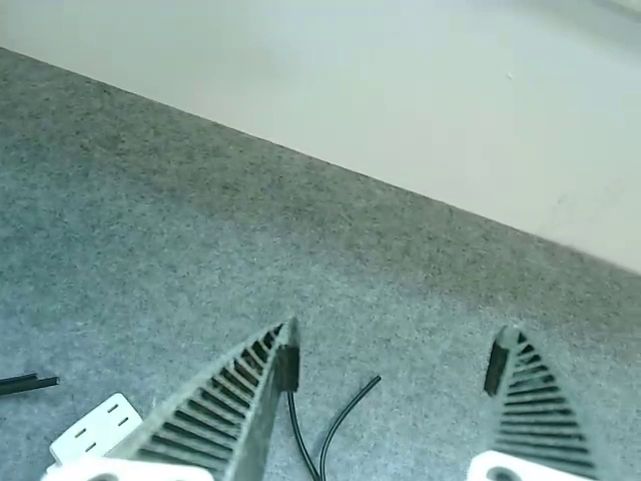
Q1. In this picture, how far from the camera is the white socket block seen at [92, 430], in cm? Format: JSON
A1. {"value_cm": 28.9}

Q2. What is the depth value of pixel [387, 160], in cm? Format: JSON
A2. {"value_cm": 42.4}

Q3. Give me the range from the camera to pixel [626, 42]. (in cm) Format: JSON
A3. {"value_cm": 28.3}

